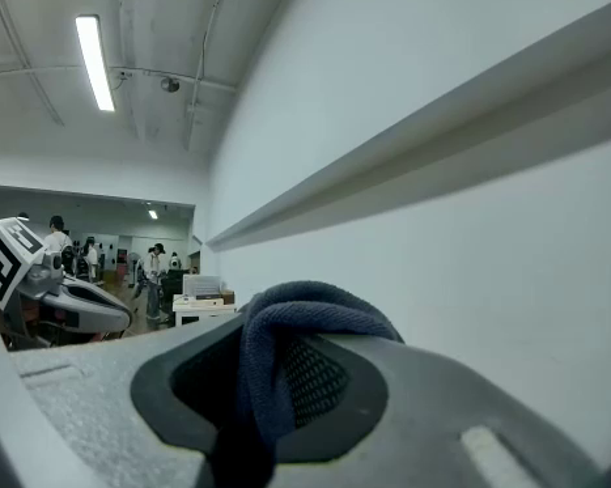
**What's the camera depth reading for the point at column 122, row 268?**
3.39 metres

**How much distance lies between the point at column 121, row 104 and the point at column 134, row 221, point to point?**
3.02 metres

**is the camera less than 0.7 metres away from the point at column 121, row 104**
nope

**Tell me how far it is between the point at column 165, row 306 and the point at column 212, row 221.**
1.62 metres

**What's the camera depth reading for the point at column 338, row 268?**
0.79 metres

